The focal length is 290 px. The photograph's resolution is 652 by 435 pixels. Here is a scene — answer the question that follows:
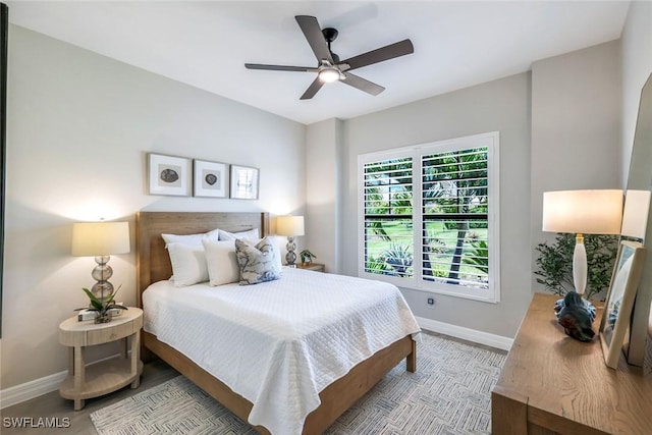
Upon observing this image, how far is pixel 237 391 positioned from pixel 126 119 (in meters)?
2.58

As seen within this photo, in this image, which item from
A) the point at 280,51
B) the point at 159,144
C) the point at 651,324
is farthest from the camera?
the point at 159,144

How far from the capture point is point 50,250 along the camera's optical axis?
2303 mm

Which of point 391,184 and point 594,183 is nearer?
point 594,183

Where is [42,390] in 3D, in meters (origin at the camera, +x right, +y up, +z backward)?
(-2.19, -1.34, -2.24)

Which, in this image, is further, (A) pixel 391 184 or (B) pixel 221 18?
(A) pixel 391 184

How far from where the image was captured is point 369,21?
212cm

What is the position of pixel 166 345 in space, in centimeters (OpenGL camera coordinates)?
(-129, -104, -235)

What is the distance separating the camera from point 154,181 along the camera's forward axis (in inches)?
113

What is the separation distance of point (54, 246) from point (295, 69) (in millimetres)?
2371

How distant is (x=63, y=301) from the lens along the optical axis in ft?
7.75

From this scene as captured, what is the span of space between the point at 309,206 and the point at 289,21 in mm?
2699

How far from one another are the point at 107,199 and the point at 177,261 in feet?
2.73

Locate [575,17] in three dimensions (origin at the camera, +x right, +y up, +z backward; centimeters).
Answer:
(180, 144, -210)

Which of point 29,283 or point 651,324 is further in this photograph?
point 29,283

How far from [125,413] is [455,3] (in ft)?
11.8

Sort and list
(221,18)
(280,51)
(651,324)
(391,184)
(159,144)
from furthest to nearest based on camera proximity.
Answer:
(391,184) → (159,144) → (280,51) → (221,18) → (651,324)

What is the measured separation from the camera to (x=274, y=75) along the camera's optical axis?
293 cm

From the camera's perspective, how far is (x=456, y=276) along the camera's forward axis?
3.27 metres

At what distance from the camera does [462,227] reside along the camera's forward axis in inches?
127

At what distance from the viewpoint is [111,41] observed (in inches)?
93.5

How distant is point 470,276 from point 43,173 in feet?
13.3

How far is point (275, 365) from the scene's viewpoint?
4.92ft
